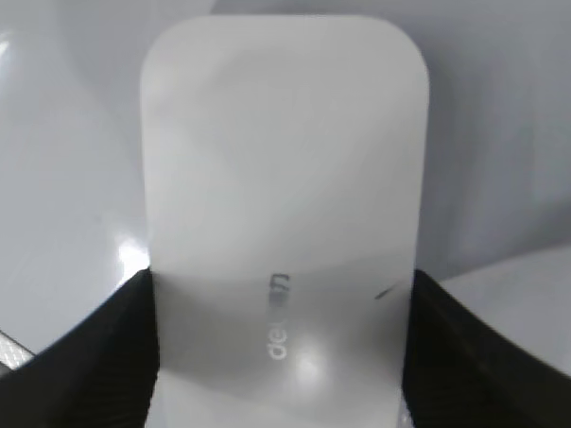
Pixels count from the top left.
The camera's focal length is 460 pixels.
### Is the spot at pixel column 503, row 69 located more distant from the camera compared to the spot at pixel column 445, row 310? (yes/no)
yes

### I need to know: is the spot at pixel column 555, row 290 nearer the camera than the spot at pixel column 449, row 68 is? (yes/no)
no

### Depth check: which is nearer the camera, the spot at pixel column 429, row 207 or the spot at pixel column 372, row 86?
spot at pixel column 372, row 86

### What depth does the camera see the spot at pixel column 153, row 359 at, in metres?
0.110

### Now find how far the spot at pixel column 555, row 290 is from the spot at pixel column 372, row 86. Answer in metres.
0.097

